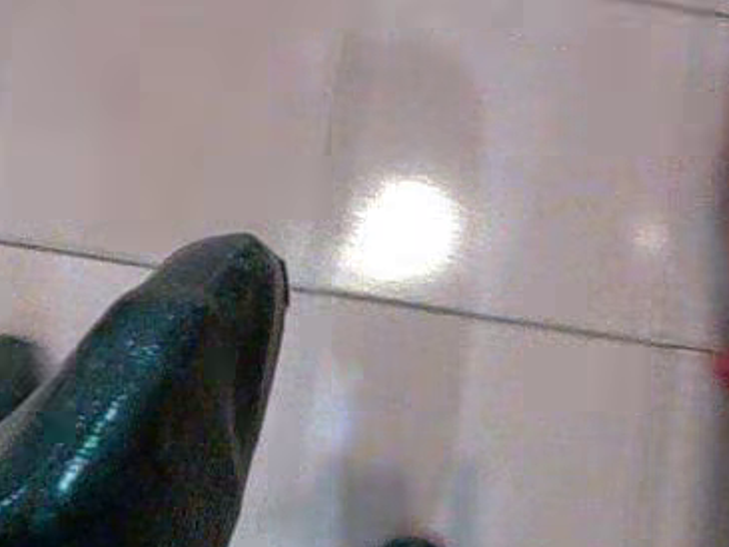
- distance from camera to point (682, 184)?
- Looks like 667 millimetres.
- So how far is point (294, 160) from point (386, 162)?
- Close to 76 millimetres.
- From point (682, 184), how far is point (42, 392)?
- I get 676 millimetres.
